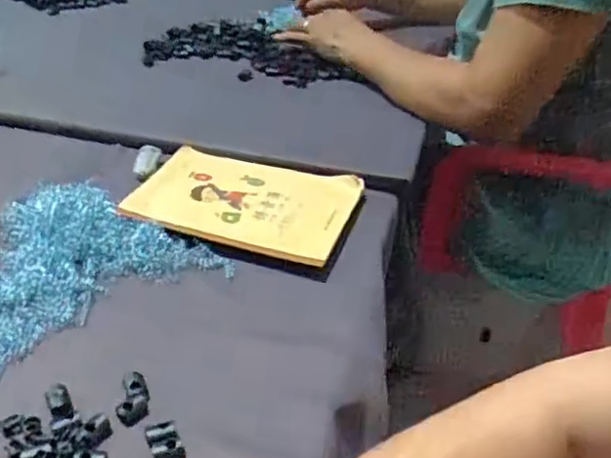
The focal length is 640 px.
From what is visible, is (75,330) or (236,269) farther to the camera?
(236,269)

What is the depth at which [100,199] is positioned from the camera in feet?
1.98

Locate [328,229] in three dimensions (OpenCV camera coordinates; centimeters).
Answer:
(2.1, 0.1, 59.0)

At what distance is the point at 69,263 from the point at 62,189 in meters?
0.10

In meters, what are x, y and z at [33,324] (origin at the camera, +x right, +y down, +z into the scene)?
(-0.214, 0.075, 0.488)

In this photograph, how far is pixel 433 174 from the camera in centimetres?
81.5

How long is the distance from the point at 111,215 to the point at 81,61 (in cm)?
88.6

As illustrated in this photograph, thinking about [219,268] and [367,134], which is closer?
[219,268]

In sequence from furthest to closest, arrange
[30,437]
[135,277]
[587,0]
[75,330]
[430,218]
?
1. [430,218]
2. [587,0]
3. [135,277]
4. [75,330]
5. [30,437]

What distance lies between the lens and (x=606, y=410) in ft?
1.03

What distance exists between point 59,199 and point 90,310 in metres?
0.13

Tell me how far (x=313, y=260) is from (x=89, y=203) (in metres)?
0.22

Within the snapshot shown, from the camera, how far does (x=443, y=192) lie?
32.79 inches

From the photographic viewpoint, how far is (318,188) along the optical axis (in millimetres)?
648

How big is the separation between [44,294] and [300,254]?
0.717 ft

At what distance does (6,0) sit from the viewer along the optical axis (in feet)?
3.90

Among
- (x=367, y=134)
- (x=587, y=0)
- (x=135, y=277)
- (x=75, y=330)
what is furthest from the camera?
(x=367, y=134)

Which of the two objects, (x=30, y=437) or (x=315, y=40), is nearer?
(x=30, y=437)

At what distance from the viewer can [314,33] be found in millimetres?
913

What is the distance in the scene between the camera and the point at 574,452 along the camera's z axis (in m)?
0.32

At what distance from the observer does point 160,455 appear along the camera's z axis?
40.3cm

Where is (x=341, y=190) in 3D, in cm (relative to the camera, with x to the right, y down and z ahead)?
(3.6, -3.9, 64.5)

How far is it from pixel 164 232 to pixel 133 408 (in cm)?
19.5
